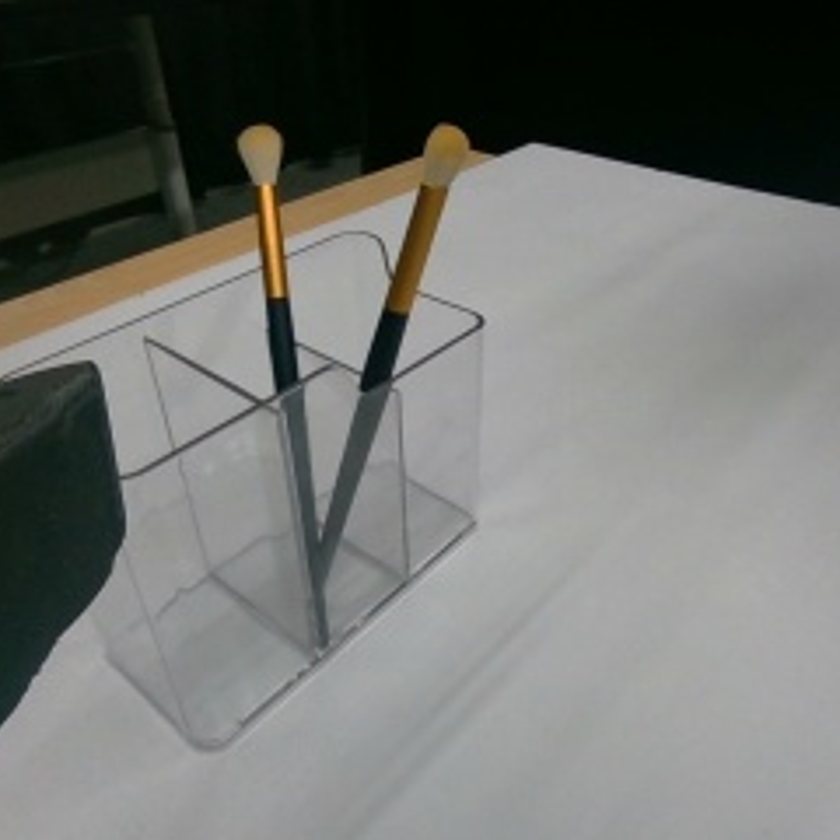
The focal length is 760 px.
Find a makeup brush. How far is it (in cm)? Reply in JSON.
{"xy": [449, 148], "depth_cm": 18.2}
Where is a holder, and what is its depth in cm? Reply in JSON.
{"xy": [225, 610], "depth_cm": 19.5}
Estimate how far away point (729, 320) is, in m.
0.419
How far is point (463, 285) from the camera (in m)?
0.460
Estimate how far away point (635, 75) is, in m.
1.067
